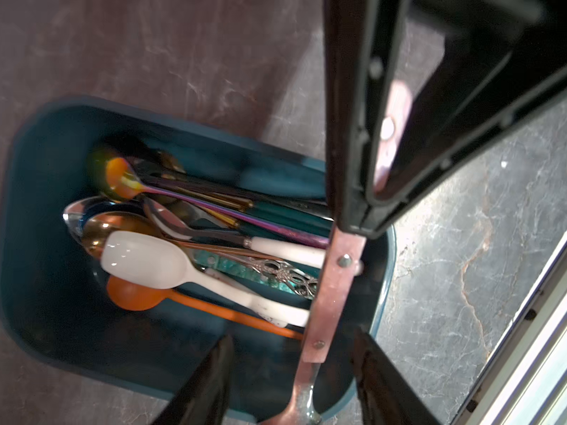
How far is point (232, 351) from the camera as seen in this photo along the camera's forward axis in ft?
0.317

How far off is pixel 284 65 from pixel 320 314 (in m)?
0.184

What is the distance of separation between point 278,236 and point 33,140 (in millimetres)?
163

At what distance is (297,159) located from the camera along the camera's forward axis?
0.461 feet

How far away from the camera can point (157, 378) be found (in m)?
0.166

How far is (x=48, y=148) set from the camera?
0.163m

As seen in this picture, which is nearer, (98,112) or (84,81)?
(98,112)

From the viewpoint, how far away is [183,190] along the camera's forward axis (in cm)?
18.2

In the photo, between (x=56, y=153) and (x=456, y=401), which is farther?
(x=456, y=401)

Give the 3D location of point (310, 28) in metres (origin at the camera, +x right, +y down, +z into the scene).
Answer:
(0.023, -0.142, 0.195)

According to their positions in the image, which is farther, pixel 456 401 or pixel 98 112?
pixel 456 401

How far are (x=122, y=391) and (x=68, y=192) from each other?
18.1 cm

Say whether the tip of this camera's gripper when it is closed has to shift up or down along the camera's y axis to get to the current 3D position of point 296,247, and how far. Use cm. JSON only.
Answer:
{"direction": "up", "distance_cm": 2.7}

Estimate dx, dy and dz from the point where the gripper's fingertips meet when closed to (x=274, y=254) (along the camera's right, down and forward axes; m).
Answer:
(-0.010, -0.021, 0.078)

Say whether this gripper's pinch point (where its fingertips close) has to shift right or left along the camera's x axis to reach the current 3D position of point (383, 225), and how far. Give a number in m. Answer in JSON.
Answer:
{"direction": "right", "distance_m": 0.028}

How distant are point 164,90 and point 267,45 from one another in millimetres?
94

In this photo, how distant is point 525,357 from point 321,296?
253 millimetres

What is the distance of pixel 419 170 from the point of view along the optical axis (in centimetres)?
6.6

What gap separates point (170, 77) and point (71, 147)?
8.9cm

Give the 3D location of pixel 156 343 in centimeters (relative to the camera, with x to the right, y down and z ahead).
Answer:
(-9.9, 9.6, 19.3)

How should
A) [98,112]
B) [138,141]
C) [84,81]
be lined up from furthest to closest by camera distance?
[84,81] → [138,141] → [98,112]

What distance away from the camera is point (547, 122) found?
0.191 metres

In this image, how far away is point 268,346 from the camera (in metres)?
0.211

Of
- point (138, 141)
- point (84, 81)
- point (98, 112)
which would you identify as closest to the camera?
point (98, 112)

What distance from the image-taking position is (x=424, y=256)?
0.207 m

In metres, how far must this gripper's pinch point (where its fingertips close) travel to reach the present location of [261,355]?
0.128

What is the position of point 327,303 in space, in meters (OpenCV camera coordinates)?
(0.019, 0.036, 0.100)
